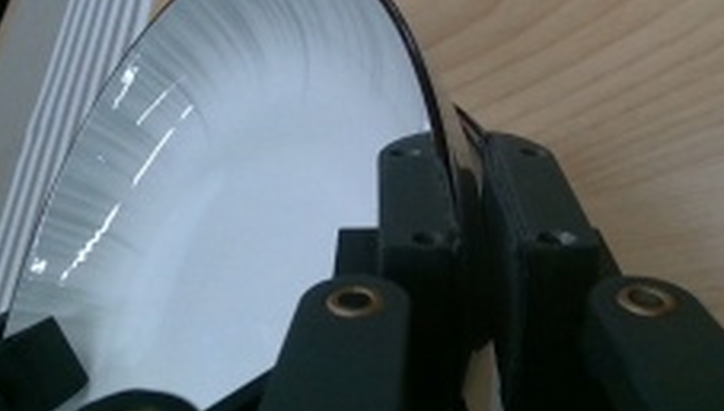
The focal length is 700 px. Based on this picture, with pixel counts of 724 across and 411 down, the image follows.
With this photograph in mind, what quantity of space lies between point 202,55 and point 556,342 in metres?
0.143

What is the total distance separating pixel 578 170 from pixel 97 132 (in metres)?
0.141

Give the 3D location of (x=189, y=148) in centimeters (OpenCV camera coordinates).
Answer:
(-4.9, -1.7, 20.2)

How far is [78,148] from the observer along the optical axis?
215 millimetres

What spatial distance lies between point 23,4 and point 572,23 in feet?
2.060

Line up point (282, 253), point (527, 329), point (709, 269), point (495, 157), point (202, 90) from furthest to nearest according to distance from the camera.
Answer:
point (202, 90) → point (282, 253) → point (709, 269) → point (495, 157) → point (527, 329)

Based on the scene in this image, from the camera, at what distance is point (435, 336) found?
0.078 metres

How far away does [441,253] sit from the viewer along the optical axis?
0.077m

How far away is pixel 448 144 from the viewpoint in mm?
100

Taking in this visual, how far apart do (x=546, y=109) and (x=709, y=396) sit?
5.67 inches

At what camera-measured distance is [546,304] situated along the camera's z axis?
76 mm

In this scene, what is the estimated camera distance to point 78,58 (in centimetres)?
49.5

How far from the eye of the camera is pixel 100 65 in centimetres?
45.8

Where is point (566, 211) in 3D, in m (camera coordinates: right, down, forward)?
(0.025, 0.001, 0.083)

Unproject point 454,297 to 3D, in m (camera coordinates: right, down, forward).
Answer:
(0.010, 0.010, 0.078)

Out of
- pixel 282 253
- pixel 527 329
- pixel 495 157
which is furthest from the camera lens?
pixel 282 253

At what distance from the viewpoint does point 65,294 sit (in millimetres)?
216

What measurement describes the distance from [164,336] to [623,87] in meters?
0.141

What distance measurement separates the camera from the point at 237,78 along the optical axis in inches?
7.38

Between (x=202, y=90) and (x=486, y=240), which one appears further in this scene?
(x=202, y=90)

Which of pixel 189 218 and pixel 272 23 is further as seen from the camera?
pixel 189 218

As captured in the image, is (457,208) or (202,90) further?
(202,90)

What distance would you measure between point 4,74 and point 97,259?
0.488 metres
